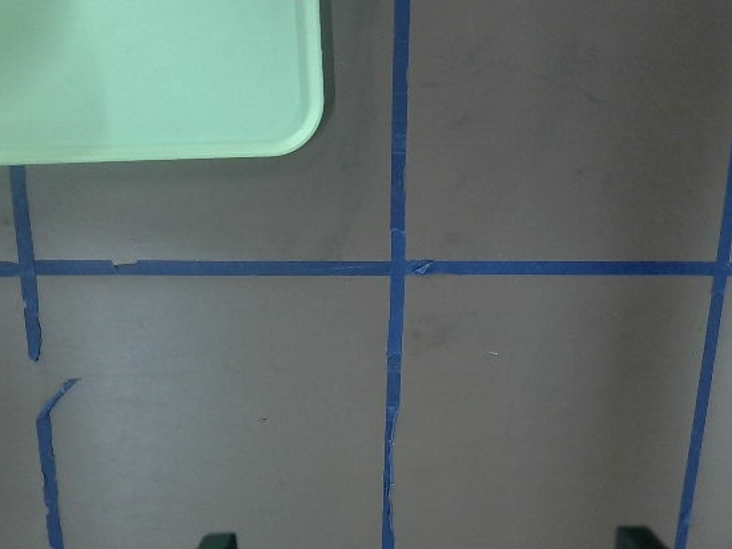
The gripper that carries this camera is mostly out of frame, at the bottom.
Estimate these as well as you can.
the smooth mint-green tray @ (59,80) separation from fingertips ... 36 cm
